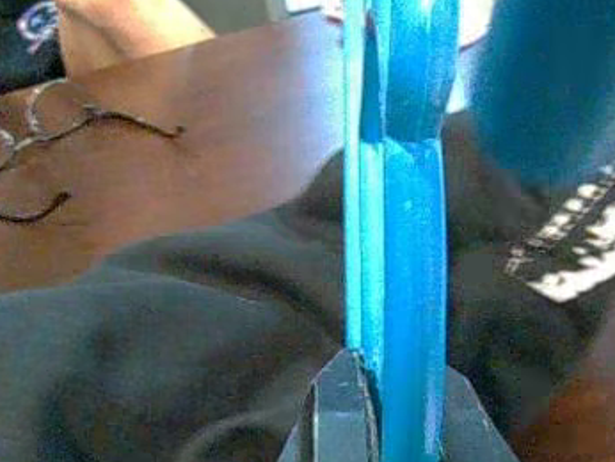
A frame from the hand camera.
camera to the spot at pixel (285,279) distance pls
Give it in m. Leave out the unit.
0.27
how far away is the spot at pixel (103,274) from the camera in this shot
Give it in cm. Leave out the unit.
27
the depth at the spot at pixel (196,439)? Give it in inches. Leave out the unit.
9
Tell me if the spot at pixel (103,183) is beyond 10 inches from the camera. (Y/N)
Y
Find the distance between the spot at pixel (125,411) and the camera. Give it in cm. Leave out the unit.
20
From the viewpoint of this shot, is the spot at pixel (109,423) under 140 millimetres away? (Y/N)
N
